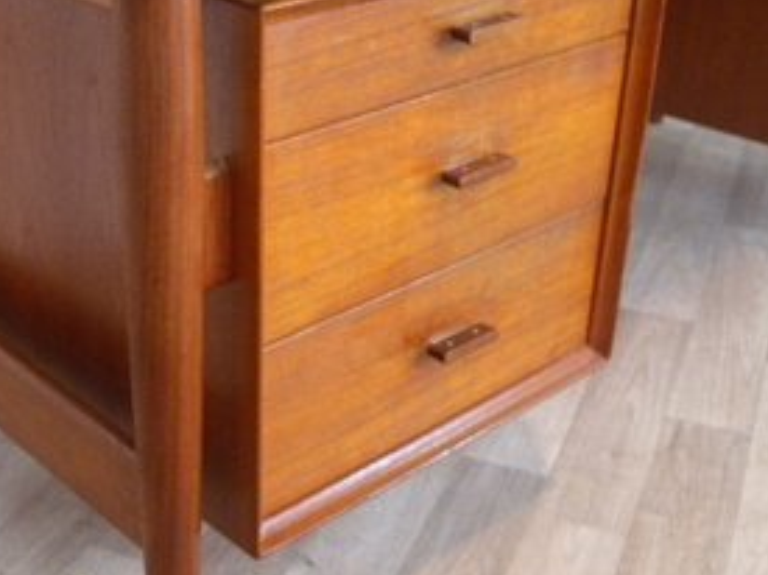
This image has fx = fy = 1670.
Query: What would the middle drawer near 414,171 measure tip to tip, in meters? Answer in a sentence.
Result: End to end, the middle drawer near 414,171 spans about 0.34 m.
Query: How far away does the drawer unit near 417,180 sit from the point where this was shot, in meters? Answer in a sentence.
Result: From the lens, the drawer unit near 417,180 is about 1.44 m away.
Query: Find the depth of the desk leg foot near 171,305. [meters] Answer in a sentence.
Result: The desk leg foot near 171,305 lies at roughly 1.29 m from the camera.
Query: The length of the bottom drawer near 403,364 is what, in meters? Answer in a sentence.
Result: Based on the photo, the length of the bottom drawer near 403,364 is estimated at 0.37 m.
